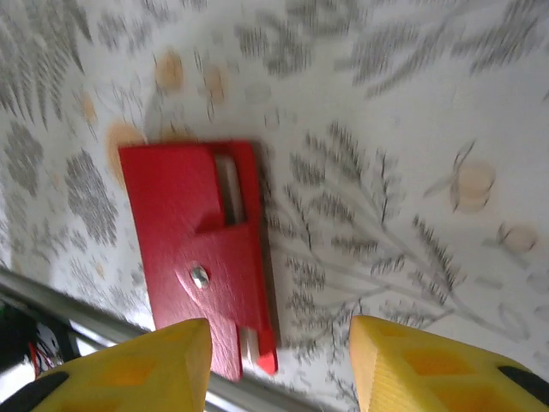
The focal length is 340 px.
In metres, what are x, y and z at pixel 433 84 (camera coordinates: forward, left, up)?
(0.092, -0.043, 0.034)

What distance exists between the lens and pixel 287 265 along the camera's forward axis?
0.139 m

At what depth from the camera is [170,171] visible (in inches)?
5.49

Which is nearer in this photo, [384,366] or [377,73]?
[384,366]

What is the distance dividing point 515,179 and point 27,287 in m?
0.427

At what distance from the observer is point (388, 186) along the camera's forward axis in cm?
10.7

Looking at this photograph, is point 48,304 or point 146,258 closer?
point 146,258

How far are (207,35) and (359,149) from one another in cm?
7.5

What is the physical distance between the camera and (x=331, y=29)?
4.05 inches

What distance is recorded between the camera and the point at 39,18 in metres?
0.190

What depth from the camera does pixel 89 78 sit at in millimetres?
180

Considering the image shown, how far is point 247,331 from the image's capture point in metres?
0.147

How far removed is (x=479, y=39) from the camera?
83 mm

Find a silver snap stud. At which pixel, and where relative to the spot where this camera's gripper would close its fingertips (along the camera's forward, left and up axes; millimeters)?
(199, 275), offset (51, 35, 5)

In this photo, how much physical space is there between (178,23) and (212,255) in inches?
3.76

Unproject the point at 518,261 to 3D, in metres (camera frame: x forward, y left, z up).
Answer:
(0.092, -0.067, -0.015)

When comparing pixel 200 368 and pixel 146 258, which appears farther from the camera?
pixel 146 258

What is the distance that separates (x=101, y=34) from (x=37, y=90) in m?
0.086
